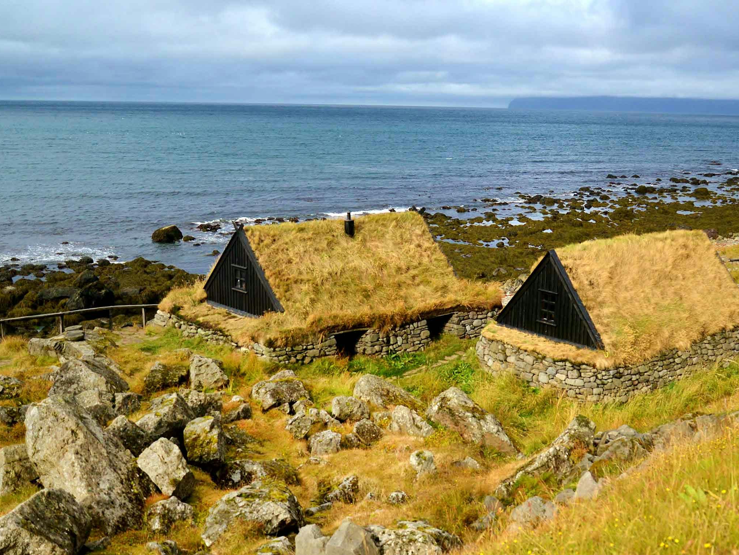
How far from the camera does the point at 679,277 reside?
67.6 ft

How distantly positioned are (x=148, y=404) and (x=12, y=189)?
225 ft

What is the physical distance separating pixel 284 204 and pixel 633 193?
3965cm

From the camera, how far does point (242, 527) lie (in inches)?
364

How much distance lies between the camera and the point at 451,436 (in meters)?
13.6

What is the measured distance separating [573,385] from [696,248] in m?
8.18

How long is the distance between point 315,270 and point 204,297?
208 inches

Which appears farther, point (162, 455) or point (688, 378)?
point (688, 378)

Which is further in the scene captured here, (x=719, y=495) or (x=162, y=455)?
(x=162, y=455)

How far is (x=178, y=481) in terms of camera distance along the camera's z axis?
10489 millimetres

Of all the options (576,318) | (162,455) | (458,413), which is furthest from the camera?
(576,318)

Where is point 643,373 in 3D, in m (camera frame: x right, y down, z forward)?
(8.06, 2.83, 17.86)

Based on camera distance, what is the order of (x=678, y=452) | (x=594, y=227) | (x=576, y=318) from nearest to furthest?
(x=678, y=452)
(x=576, y=318)
(x=594, y=227)

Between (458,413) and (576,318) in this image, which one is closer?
(458,413)

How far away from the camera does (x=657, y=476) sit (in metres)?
6.60

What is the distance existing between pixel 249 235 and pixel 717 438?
18183mm

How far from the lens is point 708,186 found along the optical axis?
7446cm

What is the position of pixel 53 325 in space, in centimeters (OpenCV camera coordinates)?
(-1623, 245, 3280)

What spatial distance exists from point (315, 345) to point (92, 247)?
3500cm

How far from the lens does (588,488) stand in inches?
308

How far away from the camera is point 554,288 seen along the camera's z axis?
1884 cm

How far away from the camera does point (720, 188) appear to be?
72067mm

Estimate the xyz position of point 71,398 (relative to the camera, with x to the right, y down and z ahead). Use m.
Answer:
(-5.65, 2.30, 12.09)
